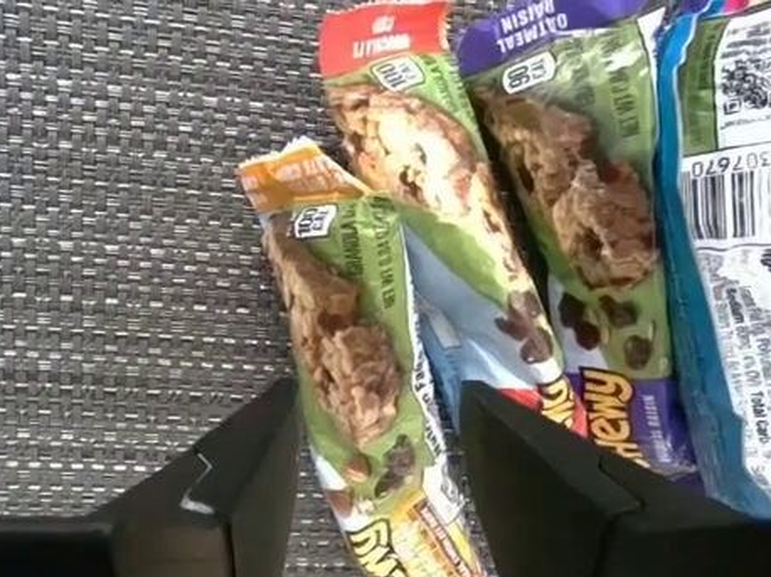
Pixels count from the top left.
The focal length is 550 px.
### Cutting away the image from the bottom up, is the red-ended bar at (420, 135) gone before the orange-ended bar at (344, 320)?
no

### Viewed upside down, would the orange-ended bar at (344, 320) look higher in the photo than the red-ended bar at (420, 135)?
yes

